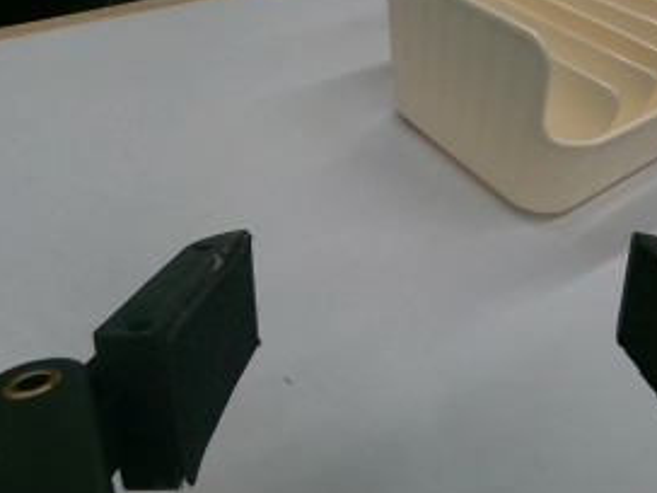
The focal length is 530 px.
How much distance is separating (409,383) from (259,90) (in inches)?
8.88

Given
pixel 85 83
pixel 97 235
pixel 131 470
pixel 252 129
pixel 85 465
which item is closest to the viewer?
pixel 85 465

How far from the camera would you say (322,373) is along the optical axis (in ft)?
0.659

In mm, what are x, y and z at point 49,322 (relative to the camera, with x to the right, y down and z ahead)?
(-112, 31, 226)

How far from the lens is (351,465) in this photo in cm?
17.6

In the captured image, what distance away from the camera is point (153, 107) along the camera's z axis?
13.21 inches

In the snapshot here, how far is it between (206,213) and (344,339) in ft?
0.332

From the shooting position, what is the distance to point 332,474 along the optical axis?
6.89 inches

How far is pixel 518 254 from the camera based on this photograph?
0.771ft

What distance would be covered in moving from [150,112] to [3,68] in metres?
0.126

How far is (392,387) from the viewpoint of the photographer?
194 mm

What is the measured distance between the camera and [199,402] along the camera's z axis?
0.078 m

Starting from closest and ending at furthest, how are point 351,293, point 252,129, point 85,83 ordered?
point 351,293 < point 252,129 < point 85,83

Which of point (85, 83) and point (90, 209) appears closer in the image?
point (90, 209)

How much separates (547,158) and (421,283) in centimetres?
7.8

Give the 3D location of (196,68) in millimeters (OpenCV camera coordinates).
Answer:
(-89, -121, 367)

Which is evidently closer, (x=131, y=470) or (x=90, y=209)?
(x=131, y=470)

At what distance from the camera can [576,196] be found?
0.241 m

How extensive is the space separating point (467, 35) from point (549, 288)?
117 mm

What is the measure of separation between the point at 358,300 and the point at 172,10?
331mm

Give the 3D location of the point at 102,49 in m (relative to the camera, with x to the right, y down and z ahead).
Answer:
(-0.160, -0.141, 0.392)

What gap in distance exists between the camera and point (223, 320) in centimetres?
8.6
